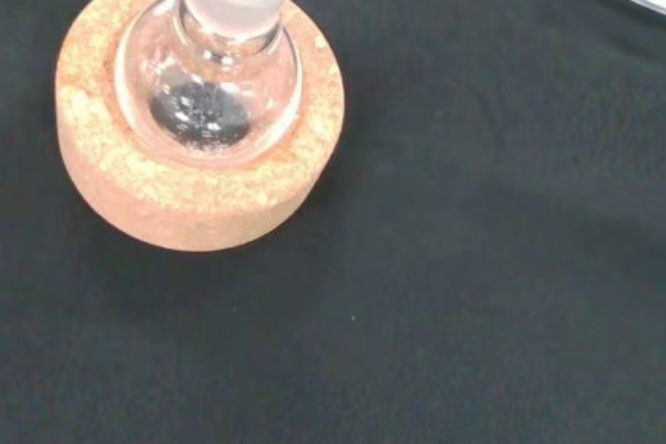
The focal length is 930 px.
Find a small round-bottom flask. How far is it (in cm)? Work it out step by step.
Location: (209, 67)
Opposite edges: (127, 31), (288, 37)
Apparent size = sqrt((288 - 127)^2 + (37 - 31)^2) = 161 px
Physical size: about 4.3 cm
Depth = focal length * physical size / apparent size = 930 * 4.3 / 161 = 24.8 cm
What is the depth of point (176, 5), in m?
0.228
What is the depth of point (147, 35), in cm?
24.2
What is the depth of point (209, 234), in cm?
25.3
